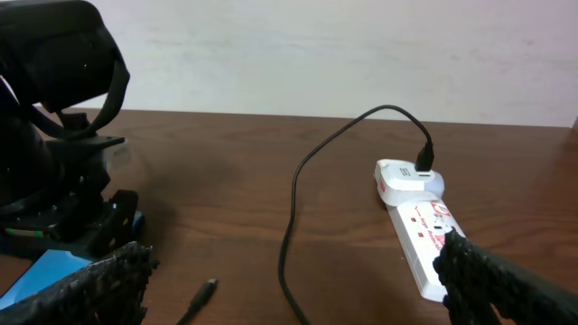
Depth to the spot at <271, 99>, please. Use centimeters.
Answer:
60.1 centimeters
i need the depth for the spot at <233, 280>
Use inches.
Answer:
10.9 inches
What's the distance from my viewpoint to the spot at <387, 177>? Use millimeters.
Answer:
340 millimeters
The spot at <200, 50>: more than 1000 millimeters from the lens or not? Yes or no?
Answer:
no
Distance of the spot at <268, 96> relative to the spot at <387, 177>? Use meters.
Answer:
0.336 meters
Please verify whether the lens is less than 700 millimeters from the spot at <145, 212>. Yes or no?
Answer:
yes
